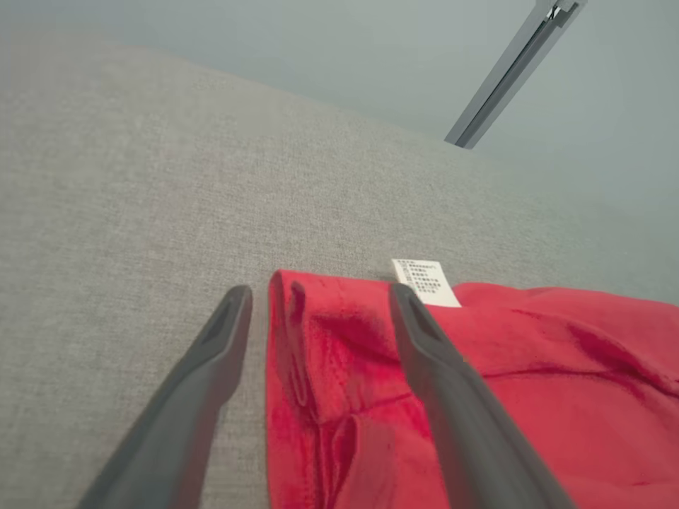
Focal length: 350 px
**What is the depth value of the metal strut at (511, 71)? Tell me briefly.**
From the viewpoint of this photo, the metal strut at (511, 71) is 59.2 cm away.

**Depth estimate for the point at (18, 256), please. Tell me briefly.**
Seen from the camera, the point at (18, 256) lies at a depth of 11.9 cm.

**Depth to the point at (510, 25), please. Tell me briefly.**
Along the camera's viewing axis, the point at (510, 25) is 53.1 cm out.

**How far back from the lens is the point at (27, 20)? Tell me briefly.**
In this image, the depth of the point at (27, 20) is roughly 23.6 cm.

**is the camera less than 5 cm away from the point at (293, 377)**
Nope

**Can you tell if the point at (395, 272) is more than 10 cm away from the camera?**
Yep

